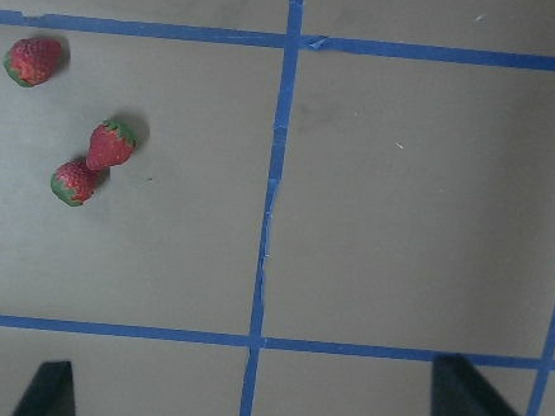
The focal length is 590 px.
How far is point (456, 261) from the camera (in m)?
0.453
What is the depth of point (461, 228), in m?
0.446
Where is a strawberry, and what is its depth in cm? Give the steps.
Position in the image: (114, 142)
Edges: (90, 145), (136, 145)
Size in pixels = 136 - 90 = 46 px
Real size ≈ 3.1 cm
Distance from the camera = focal length × real size / size in pixels = 590 × 3.1 / 46 = 39.8 cm
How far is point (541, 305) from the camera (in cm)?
46.2
